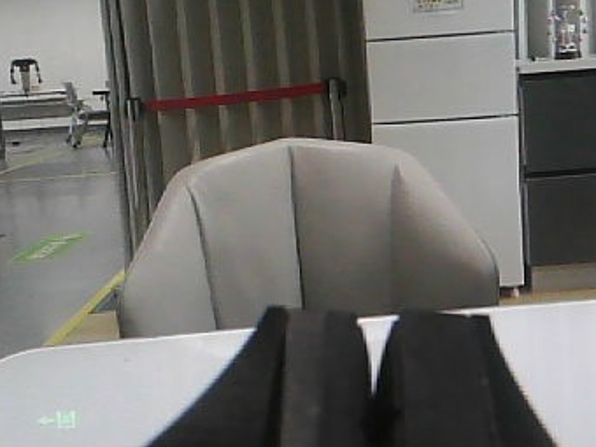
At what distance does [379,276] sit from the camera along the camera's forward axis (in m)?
1.182

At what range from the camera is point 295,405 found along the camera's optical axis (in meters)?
0.095

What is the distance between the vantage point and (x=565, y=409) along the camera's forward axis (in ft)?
2.163

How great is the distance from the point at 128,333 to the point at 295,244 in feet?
0.879

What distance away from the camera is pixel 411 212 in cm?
116.6

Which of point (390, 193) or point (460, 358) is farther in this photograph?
point (390, 193)

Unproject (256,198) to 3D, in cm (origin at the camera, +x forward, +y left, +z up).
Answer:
(120.9, 5.7, 3.5)

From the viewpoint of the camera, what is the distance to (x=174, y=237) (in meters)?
1.146

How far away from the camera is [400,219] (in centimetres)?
117.3

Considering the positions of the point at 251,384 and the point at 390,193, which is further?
the point at 390,193

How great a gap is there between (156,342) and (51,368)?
10.4cm

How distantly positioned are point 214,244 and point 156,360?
1.074 ft

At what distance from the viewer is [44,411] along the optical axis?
77.4 centimetres

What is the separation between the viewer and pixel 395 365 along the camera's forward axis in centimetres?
10.3

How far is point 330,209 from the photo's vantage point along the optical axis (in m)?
1.211

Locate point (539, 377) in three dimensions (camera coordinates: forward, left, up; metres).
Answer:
(0.725, -0.205, -0.131)

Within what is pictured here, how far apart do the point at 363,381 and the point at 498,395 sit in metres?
0.016

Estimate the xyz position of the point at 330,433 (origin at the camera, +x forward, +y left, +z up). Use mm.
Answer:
(90, -3, -22)
